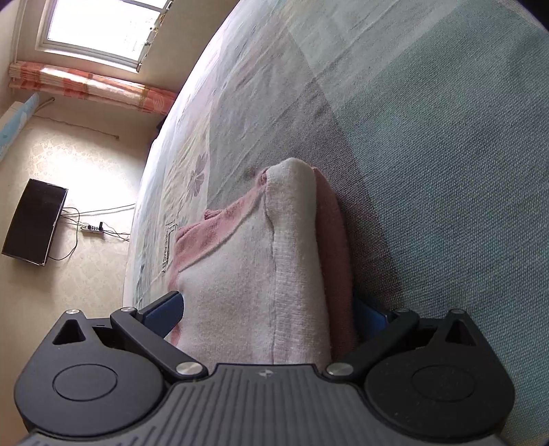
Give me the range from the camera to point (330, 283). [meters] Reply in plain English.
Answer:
Approximately 0.13 m.
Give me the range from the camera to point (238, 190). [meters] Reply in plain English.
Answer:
Approximately 0.30 m.
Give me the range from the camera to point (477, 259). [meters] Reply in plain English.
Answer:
Approximately 0.09 m.
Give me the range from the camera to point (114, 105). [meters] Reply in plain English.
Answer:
Approximately 2.14 m.
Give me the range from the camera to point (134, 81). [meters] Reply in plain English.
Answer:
Approximately 2.07 m.
